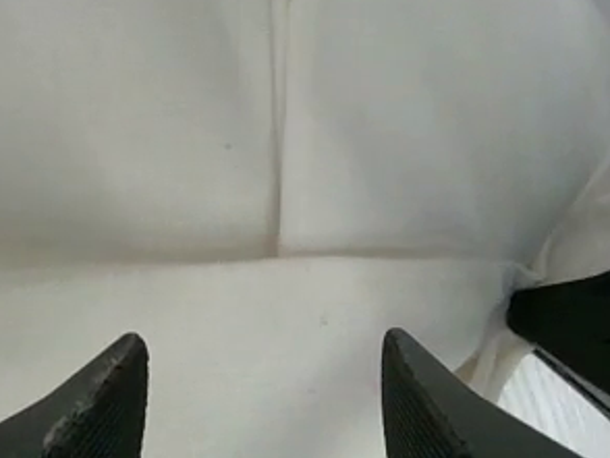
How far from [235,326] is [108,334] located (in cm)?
3.7

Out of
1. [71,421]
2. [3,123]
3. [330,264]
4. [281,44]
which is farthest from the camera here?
[330,264]

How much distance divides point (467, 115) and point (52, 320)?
0.449ft

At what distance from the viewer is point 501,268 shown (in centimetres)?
27.4

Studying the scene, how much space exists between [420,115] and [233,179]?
62 millimetres

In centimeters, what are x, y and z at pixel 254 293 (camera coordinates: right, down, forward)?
(-1.4, 1.8, 22.8)

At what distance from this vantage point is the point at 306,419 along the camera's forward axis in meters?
0.248

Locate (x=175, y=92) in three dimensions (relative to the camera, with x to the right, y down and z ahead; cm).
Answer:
(-3.2, -3.4, 20.2)

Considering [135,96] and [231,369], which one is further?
[231,369]

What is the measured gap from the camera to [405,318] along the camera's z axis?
0.258m

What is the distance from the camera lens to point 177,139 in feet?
0.674

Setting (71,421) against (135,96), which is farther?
(135,96)

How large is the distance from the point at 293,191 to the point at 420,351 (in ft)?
0.322

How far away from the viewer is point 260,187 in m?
0.221

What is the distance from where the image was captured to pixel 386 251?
0.249 m

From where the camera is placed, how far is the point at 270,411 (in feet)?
0.790

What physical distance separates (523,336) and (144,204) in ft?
0.420

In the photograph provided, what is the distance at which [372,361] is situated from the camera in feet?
0.840

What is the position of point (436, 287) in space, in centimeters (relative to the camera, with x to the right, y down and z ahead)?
(4.2, 1.9, 26.2)

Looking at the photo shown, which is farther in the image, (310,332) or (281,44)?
(310,332)

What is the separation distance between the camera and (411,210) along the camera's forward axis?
0.250 meters

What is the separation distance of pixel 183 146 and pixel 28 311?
0.185 ft

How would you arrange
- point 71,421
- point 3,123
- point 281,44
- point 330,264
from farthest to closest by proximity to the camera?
point 330,264
point 281,44
point 3,123
point 71,421
